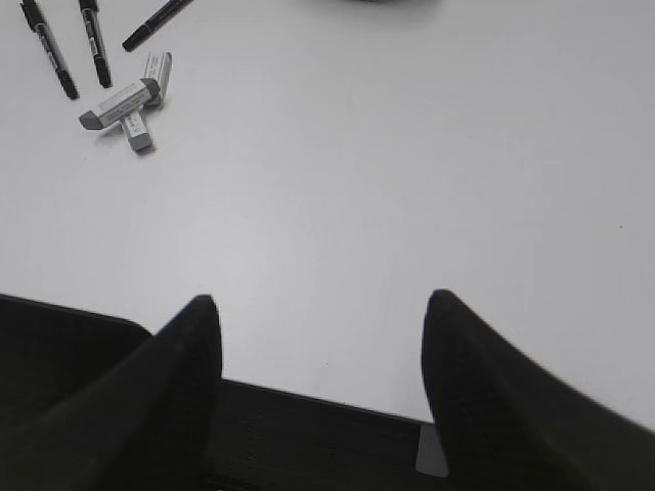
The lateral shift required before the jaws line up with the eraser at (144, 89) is 14 cm to the left.
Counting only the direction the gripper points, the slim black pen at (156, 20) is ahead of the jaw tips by 40 cm.
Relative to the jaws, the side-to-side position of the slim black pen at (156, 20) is 14 cm to the left.
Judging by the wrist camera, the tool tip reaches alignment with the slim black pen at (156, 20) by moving up.
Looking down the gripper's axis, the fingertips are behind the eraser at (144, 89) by 31 cm.
